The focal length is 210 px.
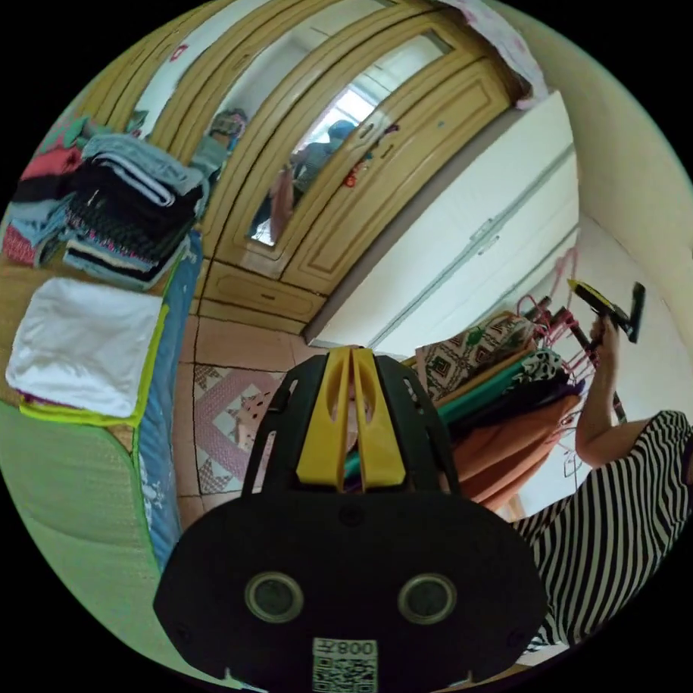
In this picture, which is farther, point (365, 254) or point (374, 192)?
point (365, 254)

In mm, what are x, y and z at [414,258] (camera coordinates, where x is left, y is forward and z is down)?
(-486, 1413, -635)

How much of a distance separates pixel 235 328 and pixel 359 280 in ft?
3.253

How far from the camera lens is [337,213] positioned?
1093 millimetres

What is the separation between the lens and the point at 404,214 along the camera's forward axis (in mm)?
1218

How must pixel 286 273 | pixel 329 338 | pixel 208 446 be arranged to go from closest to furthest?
pixel 208 446 < pixel 286 273 < pixel 329 338

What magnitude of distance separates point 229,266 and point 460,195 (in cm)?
152.0

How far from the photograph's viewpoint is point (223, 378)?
1216 millimetres

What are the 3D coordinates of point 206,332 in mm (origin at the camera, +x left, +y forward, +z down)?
(971, 1294, -102)

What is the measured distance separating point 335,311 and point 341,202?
0.813 m

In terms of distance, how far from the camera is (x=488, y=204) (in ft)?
3.717

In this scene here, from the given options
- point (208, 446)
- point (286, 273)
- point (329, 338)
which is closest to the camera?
point (208, 446)

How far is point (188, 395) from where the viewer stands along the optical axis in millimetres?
1001

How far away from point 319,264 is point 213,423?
3.897 feet

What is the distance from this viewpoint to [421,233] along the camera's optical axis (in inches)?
49.36

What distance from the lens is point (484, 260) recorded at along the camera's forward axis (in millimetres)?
1551

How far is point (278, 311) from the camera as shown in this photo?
1607 millimetres

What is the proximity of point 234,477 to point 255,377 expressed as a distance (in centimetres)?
67.0

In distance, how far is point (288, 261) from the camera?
1264 millimetres

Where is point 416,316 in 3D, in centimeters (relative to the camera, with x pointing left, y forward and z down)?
(-66.3, 195.5, -28.6)

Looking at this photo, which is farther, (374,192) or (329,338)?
(329,338)

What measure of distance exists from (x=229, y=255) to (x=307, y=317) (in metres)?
0.844
